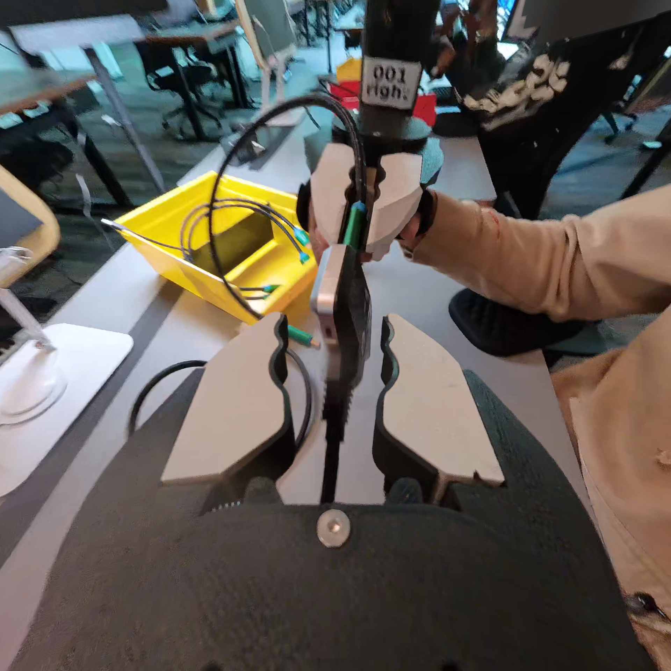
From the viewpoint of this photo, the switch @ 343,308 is 0.127 meters away.
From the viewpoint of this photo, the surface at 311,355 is 0.399 meters away.
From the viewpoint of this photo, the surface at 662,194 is 0.285 meters away.
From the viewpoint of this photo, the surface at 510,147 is 0.814 meters away.
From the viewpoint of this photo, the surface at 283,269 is 0.512 meters away.
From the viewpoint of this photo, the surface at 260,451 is 0.067 meters away.
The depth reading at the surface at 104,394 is 0.376 meters.
